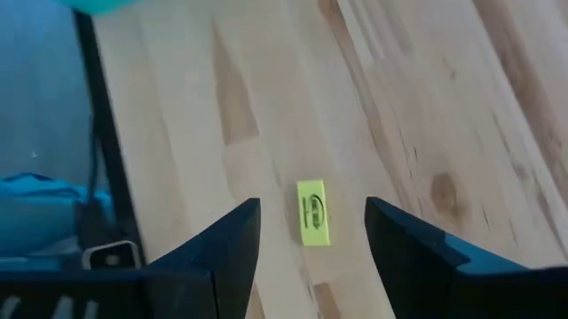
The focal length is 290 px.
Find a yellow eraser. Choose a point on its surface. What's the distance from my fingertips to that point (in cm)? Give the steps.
Where the fingertips would meet: at (317, 209), depth ≈ 10.9 cm
Yellow eraser: at (314, 229), depth ≈ 21.6 cm
Forward = object depth − fingertip depth = 21.6 − 10.9 = 10.7 cm
Right of the fingertips ≈ 0.8 cm
Down from the fingertips ≈ 3.3 cm
Straight-line distance = √(forward² + right² + down²) = √(10.7² + 0.8² + 3.3²) = 11.2 cm
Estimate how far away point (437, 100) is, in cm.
20.5
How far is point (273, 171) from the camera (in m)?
0.229
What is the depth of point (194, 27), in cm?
25.8
